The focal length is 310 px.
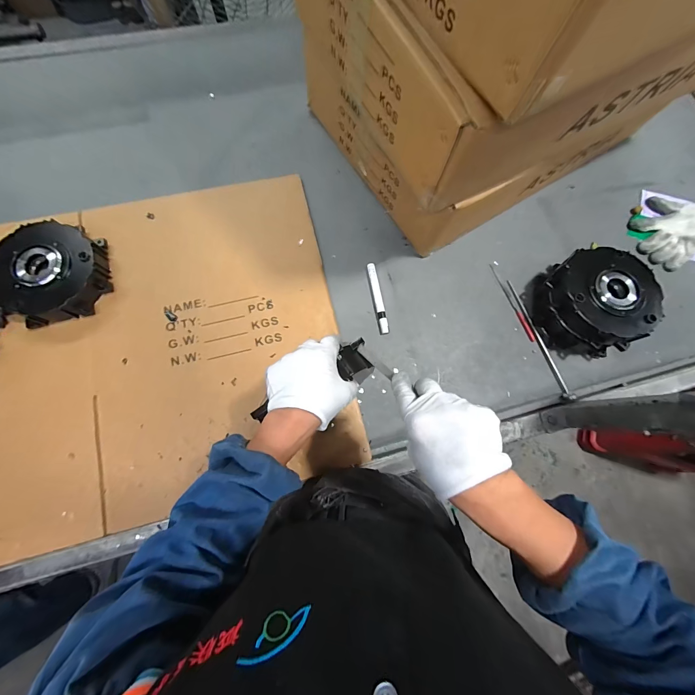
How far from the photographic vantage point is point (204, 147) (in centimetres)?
67.0

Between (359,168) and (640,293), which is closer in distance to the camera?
(640,293)

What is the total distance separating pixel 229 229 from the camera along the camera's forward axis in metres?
0.608

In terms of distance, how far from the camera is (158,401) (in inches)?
21.01

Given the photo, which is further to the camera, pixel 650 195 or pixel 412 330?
pixel 650 195

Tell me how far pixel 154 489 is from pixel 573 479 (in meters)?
1.553

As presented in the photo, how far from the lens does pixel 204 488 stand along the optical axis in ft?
1.005

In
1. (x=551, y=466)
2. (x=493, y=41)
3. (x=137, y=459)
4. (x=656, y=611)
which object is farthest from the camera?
(x=551, y=466)

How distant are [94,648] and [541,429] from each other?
63.0 cm

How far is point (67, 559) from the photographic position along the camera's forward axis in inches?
18.63

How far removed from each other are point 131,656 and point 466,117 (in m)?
0.530

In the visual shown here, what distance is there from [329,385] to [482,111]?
0.322 metres

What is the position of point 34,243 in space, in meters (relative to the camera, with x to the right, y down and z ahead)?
(-0.527, -0.175, 0.525)

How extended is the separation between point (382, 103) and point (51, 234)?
586mm

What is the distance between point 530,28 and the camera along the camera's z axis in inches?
9.80

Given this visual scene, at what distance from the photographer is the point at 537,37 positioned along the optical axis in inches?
9.72

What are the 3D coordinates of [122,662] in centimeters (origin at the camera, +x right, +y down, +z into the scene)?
(-14.6, 20.4, 20.2)

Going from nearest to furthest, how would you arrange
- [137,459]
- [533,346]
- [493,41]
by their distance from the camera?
1. [493,41]
2. [137,459]
3. [533,346]

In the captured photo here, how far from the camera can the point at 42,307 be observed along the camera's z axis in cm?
51.3

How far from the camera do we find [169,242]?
1.960ft

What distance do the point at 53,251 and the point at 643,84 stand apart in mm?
918

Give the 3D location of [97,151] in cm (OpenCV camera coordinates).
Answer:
(-49.5, -38.9, 61.6)

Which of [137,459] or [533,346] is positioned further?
[533,346]
